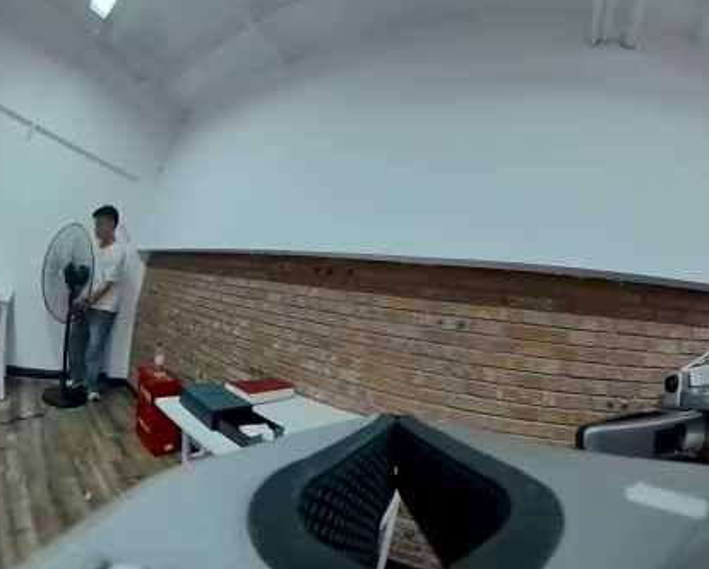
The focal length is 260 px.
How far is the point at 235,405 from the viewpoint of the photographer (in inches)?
29.72

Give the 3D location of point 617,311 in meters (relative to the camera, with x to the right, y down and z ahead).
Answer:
(0.955, 0.092, 0.661)

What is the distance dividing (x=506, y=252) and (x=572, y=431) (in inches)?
27.55

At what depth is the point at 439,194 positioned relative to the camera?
0.952 metres

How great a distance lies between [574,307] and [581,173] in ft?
1.685

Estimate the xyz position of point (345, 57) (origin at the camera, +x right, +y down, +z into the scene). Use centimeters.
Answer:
(-11.1, -159.0, 149.1)

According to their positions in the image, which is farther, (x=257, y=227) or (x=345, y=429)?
(x=257, y=227)

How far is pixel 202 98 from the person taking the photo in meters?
2.312

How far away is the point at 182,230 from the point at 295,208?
3.823ft

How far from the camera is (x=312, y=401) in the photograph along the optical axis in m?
1.134

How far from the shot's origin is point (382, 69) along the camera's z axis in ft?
4.232

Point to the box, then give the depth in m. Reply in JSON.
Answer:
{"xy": [252, 429], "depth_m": 0.662}

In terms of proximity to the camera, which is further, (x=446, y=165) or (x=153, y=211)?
(x=153, y=211)

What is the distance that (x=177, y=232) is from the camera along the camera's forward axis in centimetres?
187.0

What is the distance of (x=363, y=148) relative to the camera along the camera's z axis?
1.181 meters

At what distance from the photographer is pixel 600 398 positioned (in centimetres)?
62.5

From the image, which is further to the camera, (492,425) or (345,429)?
(492,425)

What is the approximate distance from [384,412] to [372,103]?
1528 millimetres
